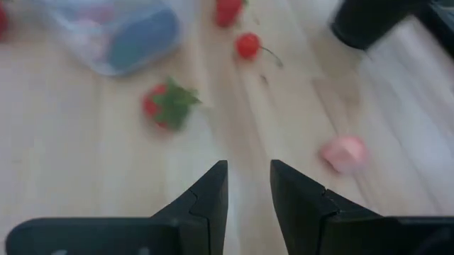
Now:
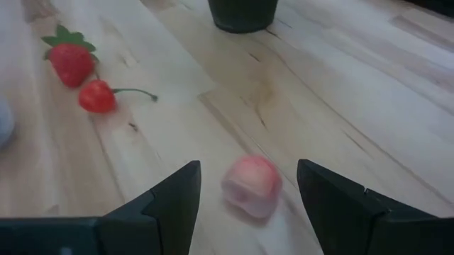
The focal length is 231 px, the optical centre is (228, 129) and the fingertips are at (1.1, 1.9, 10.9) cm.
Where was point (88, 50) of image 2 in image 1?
[241, 2]
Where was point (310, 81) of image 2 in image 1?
[384, 105]
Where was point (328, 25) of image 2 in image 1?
[410, 69]
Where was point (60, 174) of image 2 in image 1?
[212, 89]
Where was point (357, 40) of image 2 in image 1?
[425, 90]
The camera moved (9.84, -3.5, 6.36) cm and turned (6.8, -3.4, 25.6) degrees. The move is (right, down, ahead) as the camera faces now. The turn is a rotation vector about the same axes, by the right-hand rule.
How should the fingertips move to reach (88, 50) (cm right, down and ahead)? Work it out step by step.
Match in image 1: (241, 2)
Lens distortion: small
With the camera's turn undone = (241, 2) rotated by (-6.8, 3.4, -25.6) degrees = (206, 39)
Parallax in x = 206 - 88 = 118 px
Pixels from centre = 206 - 228 = -22 px
Depth = (focal length * move right - pixels from centre * move ahead) / parallax = (231 * 9.84 - (-22) * 6.36) / 118 = (2273.04 - (-139.92)) / 118 = 2412.96 / 118 = 20.4 cm
Right of the camera: about -12.5 cm
Down from the camera: about -7.1 cm
From the fingertips = (right, down, depth) - fingertips = (-12.5, -7.1, 20.4) - (1.1, 1.9, 10.9) = (-13.6, -9.0, 9.5) cm
Between the fingers? no
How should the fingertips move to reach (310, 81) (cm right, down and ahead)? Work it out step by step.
Match in image 1: (384, 105)
Lens distortion: small
With the camera's turn undone = (384, 105) rotated by (-6.8, 3.4, -25.6) degrees = (380, 62)
Parallax in x = 380 - 310 = 70 px
Pixels from centre = 380 - 228 = 152 px
Depth = (focal length * move right - pixels from centre * move ahead) / parallax = (231 * 9.84 - 152 * 6.36) / 70 = (2273.04 - 966.72) / 70 = 1306.32 / 70 = 18.7 cm
Right of the camera = (x - centre x) * depth / focal length = (310 - 228) * 18.7 / 231 = 6.6 cm
Down from the camera = (y - centre y) * depth / focal length = (81 - 129) * 18.7 / 231 = -3.9 cm
From the fingertips = (right, down, depth) - fingertips = (6.6, -3.9, 18.7) - (1.1, 1.9, 10.9) = (5.5, -5.8, 7.8) cm
Between the fingers? no
